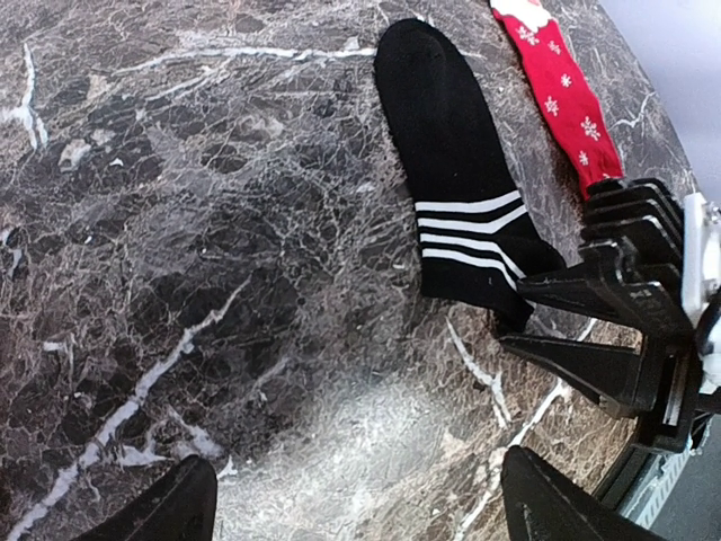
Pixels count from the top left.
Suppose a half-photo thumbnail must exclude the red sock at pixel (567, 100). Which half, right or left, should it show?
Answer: Left.
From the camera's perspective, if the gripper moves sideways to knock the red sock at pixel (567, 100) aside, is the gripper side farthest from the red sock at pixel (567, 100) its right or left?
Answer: Left.
